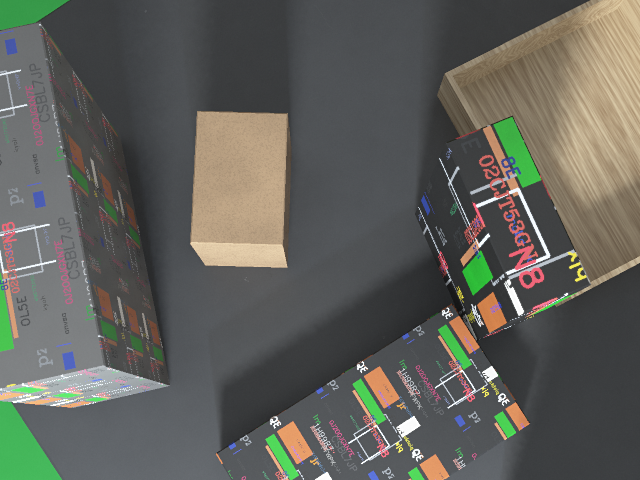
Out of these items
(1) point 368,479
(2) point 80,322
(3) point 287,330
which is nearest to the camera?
(2) point 80,322

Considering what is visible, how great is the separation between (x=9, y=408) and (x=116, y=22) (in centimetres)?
72.4

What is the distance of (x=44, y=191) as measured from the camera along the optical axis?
50.4 centimetres

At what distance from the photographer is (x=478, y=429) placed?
0.659 metres

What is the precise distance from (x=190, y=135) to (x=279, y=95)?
0.223 feet

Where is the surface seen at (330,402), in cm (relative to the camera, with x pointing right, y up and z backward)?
(0.7, -10.2, -66.2)

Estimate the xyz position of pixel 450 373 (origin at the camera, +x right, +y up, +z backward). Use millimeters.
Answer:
(82, -84, -665)

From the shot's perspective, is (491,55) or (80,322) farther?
(491,55)

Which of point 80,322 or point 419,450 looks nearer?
point 80,322

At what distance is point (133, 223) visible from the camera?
69.6cm

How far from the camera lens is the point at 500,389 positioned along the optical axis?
66.3 centimetres

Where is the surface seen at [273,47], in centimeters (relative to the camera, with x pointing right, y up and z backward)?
(-3.3, 13.5, -74.0)

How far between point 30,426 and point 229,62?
0.282 m

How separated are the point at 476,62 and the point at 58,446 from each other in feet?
1.223

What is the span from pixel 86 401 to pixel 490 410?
255 millimetres

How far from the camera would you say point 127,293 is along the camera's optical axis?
60.4 cm

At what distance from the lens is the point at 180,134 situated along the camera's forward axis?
2.392 ft

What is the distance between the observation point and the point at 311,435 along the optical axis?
65.8 cm

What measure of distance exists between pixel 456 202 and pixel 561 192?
0.173 meters

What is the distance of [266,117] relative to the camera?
2.106ft

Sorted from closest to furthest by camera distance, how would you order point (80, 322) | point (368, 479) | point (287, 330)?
point (80, 322)
point (368, 479)
point (287, 330)

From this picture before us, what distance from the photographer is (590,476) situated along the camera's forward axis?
0.687 meters
